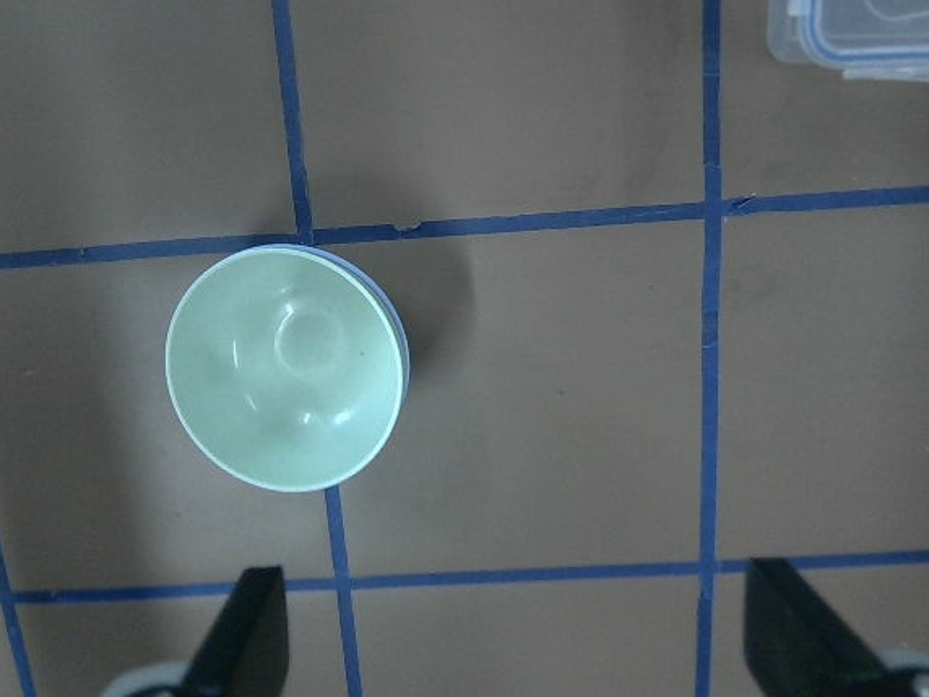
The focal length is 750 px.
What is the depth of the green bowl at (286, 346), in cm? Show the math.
Actual size ~ 13.7 cm
Edge pixels: (166, 368), (408, 368)
Size in pixels = 408 - 166 = 242 px
Distance from the camera = focal length * actual size / size in pixels = 750 * 13.7 / 242 = 42.5 cm
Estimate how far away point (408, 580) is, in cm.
51.0
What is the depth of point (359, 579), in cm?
51.1
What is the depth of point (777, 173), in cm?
44.0
